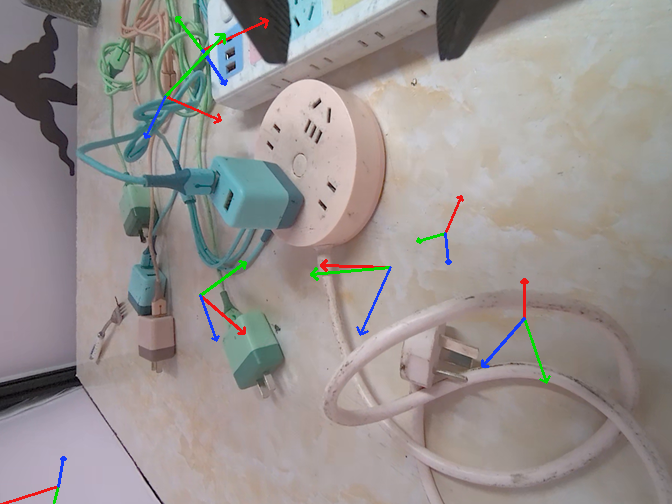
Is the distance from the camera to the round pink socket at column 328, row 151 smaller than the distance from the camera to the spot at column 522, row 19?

No

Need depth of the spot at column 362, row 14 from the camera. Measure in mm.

207 mm

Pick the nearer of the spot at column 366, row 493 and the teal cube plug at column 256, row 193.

The teal cube plug at column 256, row 193

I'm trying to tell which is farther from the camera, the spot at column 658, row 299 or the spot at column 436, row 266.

The spot at column 436, row 266

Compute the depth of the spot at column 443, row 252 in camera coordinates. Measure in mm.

211 mm

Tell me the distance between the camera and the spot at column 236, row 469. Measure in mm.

377 mm

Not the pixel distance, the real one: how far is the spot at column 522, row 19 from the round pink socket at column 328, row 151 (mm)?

120 mm

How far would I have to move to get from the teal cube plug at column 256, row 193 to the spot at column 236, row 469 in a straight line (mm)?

281 mm

